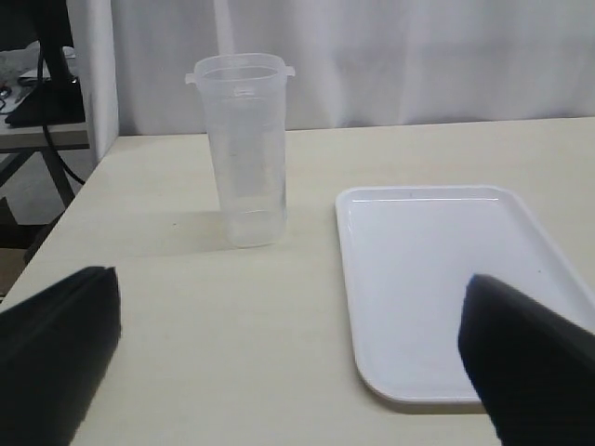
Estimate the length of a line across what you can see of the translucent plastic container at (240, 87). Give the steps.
Actual size: about 18.0 cm
Edge pixels: (240, 54), (240, 246)
Size in pixels = 246 - 54 = 192 px
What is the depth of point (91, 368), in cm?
8.5
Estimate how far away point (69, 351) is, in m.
0.078
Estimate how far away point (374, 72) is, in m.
0.641
